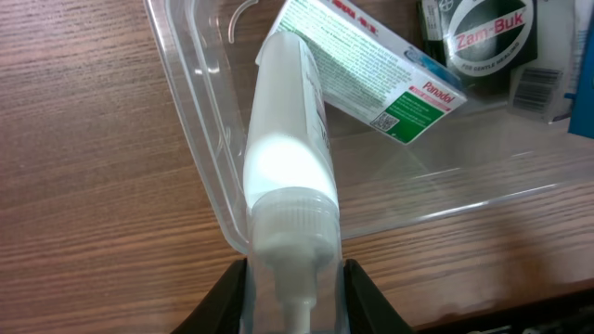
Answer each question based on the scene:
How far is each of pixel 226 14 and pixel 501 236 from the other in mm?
336

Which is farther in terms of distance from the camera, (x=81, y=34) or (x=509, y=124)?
(x=509, y=124)

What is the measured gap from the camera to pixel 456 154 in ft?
0.855

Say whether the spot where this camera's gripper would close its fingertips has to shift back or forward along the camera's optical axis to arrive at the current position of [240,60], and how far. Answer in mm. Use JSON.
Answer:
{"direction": "forward", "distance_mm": 105}

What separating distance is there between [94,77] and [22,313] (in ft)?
0.748

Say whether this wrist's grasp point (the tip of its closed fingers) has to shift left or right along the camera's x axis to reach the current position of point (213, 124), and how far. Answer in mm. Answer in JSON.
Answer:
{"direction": "left", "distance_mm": 59}

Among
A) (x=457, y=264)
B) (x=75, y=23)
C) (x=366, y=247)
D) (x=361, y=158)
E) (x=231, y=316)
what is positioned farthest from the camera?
(x=457, y=264)

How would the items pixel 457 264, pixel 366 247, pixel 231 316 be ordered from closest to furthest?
pixel 231 316 → pixel 366 247 → pixel 457 264

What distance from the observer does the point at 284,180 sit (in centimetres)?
8.3

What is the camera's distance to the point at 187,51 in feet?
0.632

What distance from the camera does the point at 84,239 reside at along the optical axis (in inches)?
9.46

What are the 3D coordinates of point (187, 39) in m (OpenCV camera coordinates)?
(-0.070, -0.081, 0.189)

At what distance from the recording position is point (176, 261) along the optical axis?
0.264 m

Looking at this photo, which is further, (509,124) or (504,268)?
(504,268)

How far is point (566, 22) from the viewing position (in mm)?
177

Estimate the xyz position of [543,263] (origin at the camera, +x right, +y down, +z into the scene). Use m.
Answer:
(0.288, 0.113, 0.350)

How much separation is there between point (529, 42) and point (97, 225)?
1.091ft

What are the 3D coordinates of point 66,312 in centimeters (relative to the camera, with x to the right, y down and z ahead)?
(-20.9, 13.0, 26.9)

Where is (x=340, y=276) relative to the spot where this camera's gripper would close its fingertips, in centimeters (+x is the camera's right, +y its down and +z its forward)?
(1.2, -0.6, -2.0)

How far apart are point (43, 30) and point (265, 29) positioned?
131mm

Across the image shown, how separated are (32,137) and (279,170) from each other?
0.210 m

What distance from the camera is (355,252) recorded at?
293 millimetres

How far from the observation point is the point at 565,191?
0.993ft

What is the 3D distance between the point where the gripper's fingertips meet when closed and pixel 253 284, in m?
0.024

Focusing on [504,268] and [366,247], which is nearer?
[366,247]

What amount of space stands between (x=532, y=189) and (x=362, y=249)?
0.585ft

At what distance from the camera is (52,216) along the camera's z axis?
0.227 metres
